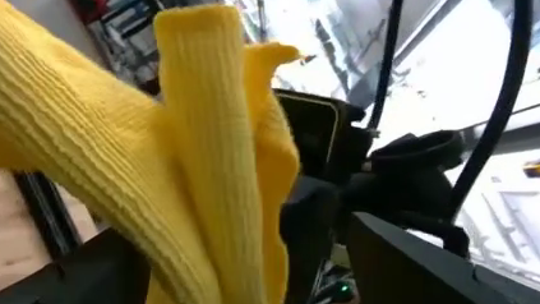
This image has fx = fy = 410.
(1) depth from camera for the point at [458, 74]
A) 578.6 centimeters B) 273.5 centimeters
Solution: B
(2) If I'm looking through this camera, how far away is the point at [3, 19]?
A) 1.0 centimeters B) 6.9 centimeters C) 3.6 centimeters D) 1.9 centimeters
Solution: B
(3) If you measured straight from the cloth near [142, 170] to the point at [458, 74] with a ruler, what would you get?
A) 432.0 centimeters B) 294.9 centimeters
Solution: B
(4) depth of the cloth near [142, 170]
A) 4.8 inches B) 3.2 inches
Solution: B
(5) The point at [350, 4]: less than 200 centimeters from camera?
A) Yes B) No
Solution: B
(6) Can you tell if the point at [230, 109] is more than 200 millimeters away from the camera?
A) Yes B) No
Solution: B
